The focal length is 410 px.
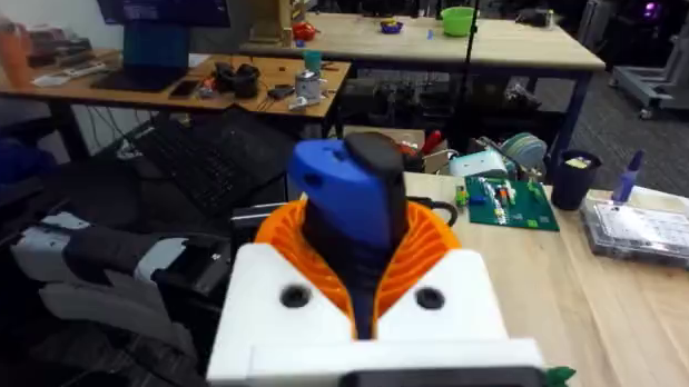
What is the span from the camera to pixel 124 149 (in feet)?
9.827

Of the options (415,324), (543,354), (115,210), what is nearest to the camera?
(415,324)

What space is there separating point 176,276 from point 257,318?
29.1 cm

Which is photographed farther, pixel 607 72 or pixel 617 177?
pixel 607 72

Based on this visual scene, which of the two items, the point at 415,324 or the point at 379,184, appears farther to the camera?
the point at 379,184

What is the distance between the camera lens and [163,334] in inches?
17.44

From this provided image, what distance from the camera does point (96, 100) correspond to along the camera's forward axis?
63.77 inches

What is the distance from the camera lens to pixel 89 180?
5.932ft

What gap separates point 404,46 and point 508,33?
687 mm

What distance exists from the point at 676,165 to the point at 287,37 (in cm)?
257.0

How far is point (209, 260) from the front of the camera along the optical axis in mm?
403

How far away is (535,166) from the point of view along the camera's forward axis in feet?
3.572

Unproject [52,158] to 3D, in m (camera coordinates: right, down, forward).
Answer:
(-1.314, -0.159, 1.852)

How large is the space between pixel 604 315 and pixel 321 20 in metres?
2.601

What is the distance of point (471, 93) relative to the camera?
250.6 cm

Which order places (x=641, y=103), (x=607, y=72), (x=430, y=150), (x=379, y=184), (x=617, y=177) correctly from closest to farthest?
(x=379, y=184), (x=430, y=150), (x=617, y=177), (x=641, y=103), (x=607, y=72)

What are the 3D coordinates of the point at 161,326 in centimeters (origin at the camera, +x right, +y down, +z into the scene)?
(-19.3, 14.1, 43.5)

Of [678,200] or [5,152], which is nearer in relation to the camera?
[678,200]

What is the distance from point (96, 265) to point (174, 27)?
175.6 centimetres

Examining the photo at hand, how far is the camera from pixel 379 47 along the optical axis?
86.66 inches

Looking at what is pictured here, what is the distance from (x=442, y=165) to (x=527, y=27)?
1.949 metres

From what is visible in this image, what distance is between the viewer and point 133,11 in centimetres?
185.1

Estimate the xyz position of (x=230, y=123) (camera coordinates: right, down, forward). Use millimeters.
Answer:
(-315, -194, 1135)
